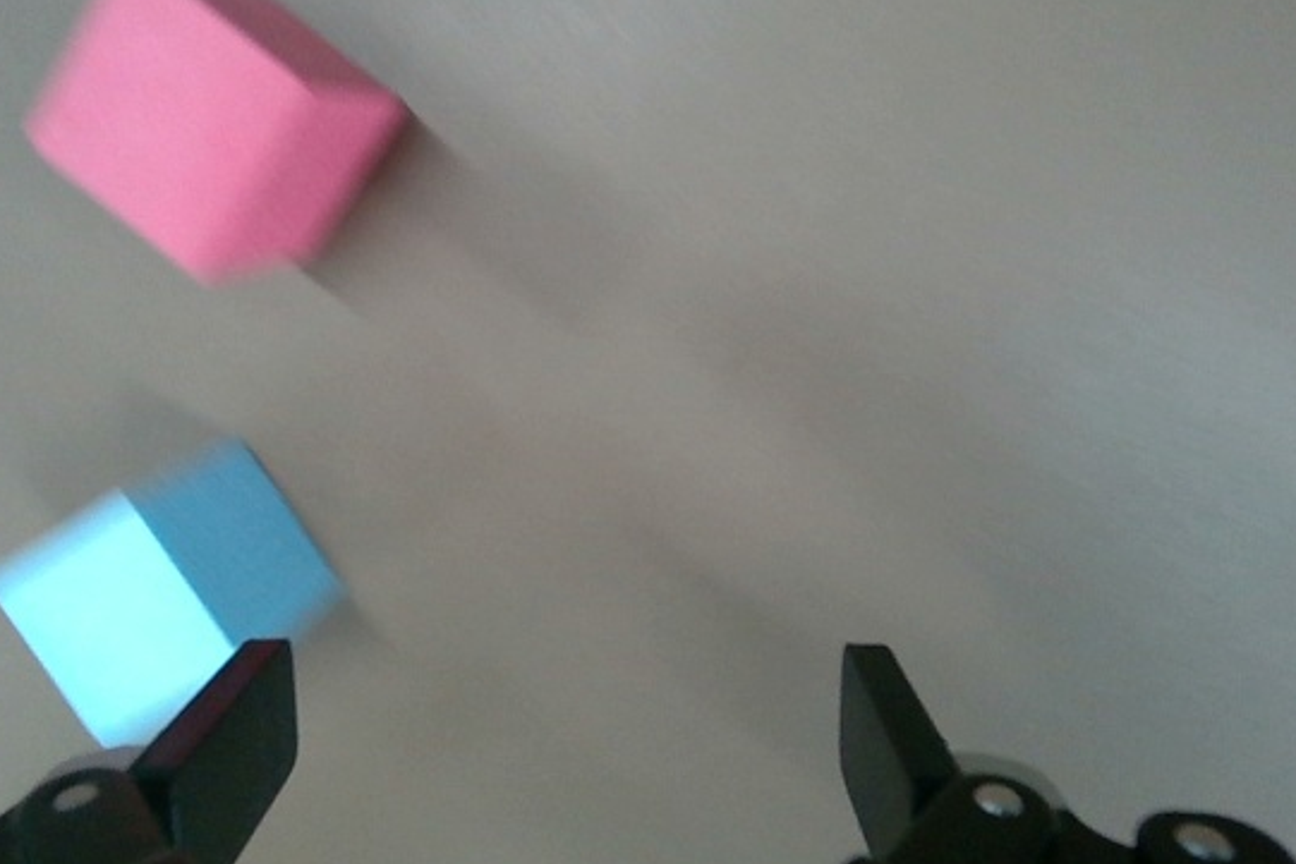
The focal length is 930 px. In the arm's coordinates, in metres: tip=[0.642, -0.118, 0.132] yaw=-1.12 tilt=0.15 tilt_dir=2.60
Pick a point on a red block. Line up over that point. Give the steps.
Red block: at (209, 106)
Spot straight below the gripper: (649, 466)
Error right in the image ~ -0.104 m
Error up in the image ~ 0.110 m
Image right, in the arm's axes = (cos(yaw), sin(yaw)) = (cos(-1.12), sin(-1.12)) = (0.436, -0.900)
Image up, in the arm's axes = (-sin(yaw), cos(yaw)) = (0.900, 0.436)
Move = error right * image right + error up * image up = -0.104 * (0.436, -0.900) + 0.110 * (0.900, 0.436) = (0.054, 0.142) m
New position = tip + move = (0.642, -0.118) + (0.054, 0.142) = (0.696, 0.024) m
Length of the move = sqrt(0.054**2 + 0.142**2) = 0.152 m
Lined up to begin with (within 0.02 m)? 0.152 >= 0.02, so no
